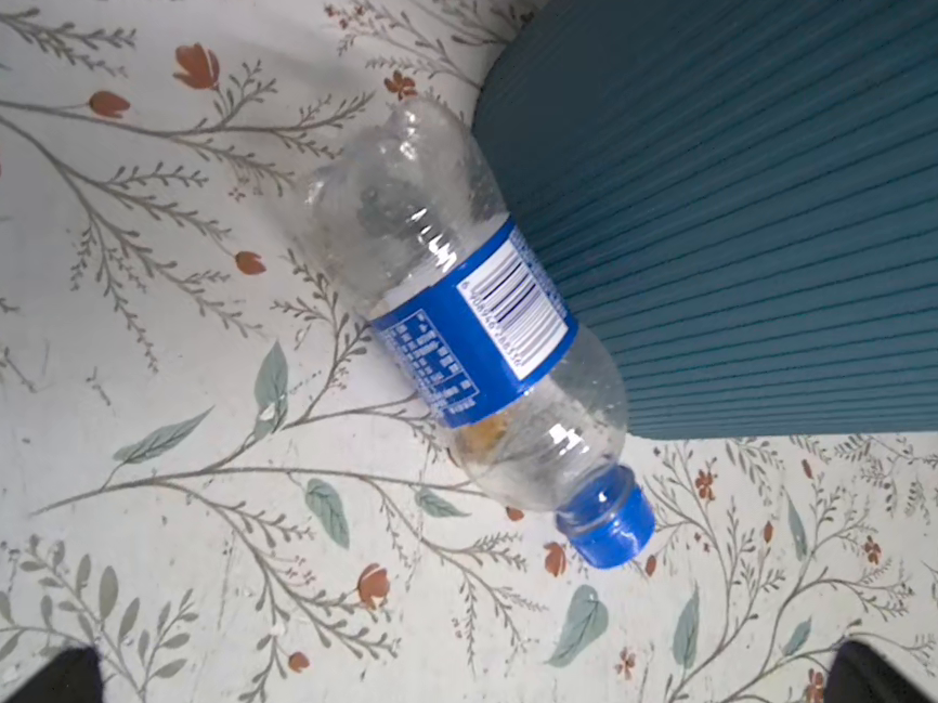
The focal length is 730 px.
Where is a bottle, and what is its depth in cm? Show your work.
Pixel: (427, 259)
Edge pixels: (423, 397), (561, 299)
Apparent size = √((561 − 423)² + (397 − 299)²) = 169 px
Physical size ≈ 5.1 cm
Distance from the camera = focal length × physical size / apparent size = 730 × 5.1 / 169 = 22.0 cm
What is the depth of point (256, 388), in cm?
22.8
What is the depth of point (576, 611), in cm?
27.6
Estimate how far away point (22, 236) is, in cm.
20.2
